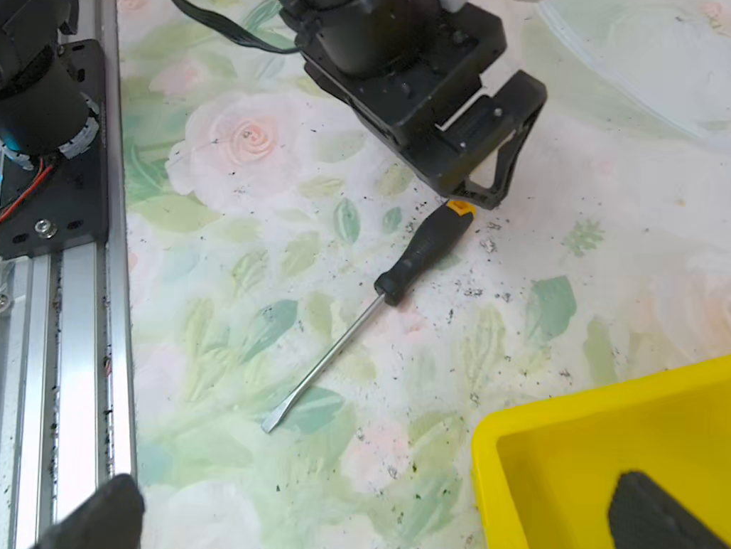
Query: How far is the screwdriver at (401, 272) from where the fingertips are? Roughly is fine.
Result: 21 cm.
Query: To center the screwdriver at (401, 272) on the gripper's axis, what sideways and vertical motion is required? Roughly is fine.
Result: Right by 2 cm, down by 7 cm.
